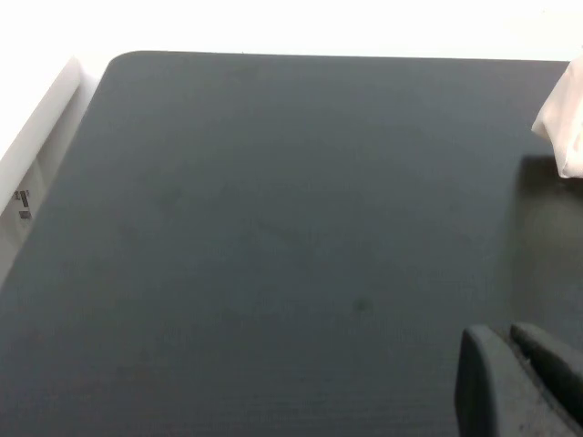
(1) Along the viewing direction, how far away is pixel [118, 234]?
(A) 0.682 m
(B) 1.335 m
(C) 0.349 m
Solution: (C)
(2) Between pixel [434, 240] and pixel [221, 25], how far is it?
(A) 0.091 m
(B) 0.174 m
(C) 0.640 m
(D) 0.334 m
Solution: (D)
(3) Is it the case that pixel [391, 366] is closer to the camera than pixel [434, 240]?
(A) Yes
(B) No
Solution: (A)
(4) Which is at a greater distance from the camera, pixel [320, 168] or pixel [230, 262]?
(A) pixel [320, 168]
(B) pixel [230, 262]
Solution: (A)
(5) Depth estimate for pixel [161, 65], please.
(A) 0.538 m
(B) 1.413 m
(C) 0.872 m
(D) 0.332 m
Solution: (A)
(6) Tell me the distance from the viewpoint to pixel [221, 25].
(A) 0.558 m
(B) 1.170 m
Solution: (A)
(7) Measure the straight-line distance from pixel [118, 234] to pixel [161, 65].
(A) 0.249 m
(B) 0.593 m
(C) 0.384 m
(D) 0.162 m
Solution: (A)
